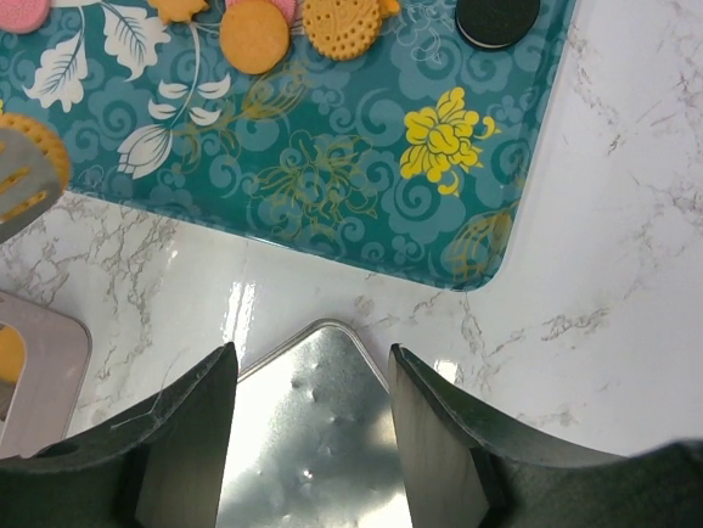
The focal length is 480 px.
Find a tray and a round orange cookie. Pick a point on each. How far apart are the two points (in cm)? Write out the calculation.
Tray: at (307, 157), depth ≈ 29.7 cm
Round orange cookie: at (254, 29), depth ≈ 28.4 cm
Gap in the image plane ≈ 8.0 cm
Depth gap = 29.7 − 28.4 = 1.3 cm
Straight-line distance = √(gap in the image plane² + depth gap²) = √(8.0² + 1.3²) = 8.1 cm
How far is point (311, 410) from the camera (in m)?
0.297
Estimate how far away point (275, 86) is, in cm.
30.1
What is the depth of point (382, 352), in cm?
29.2
